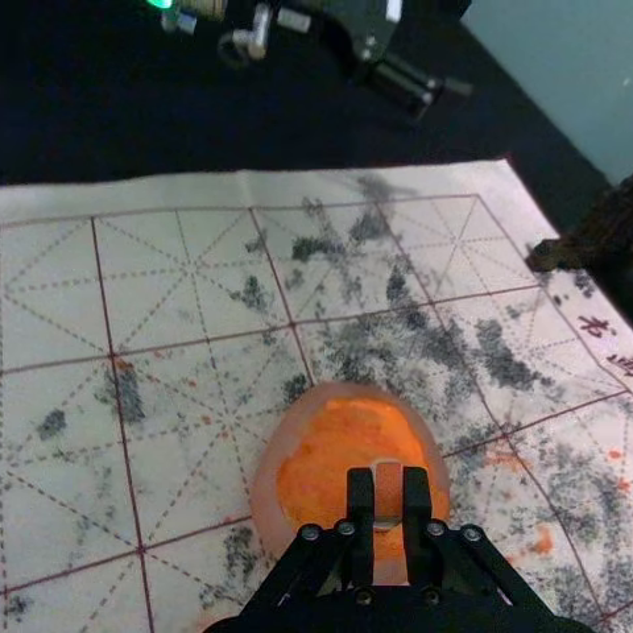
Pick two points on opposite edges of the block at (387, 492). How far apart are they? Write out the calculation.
Physical span ≈ 1.9 cm
Opposite edges: (387, 462), (387, 529)
Span in the image = 529 - 462 = 67 px
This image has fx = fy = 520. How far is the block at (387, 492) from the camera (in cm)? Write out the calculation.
Distance from the camera = focal length * physical span / span in the image = 520 * 1.9 / 67 = 14.7 cm
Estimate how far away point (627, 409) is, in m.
0.326
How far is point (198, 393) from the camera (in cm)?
26.9
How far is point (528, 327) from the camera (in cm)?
36.0
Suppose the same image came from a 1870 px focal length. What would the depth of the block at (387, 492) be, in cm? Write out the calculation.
Distance from the camera = focal length * physical span / span in the image = 1870 * 1.9 / 67 = 53.0 cm
